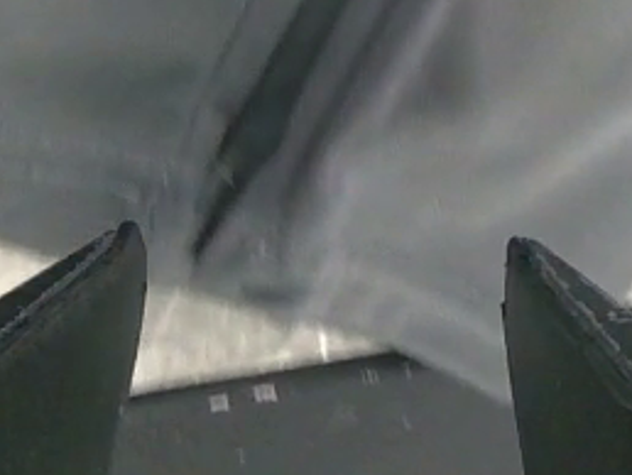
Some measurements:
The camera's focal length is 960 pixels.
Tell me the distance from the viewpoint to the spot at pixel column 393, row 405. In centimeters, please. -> About 24.9 centimeters.
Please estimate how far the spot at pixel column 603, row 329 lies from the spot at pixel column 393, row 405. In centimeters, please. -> That's roughly 14.9 centimeters.
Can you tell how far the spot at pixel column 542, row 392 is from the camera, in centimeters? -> Somewhere near 12.3 centimeters.
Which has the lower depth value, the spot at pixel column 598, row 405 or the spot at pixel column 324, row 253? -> The spot at pixel column 598, row 405 is nearer.
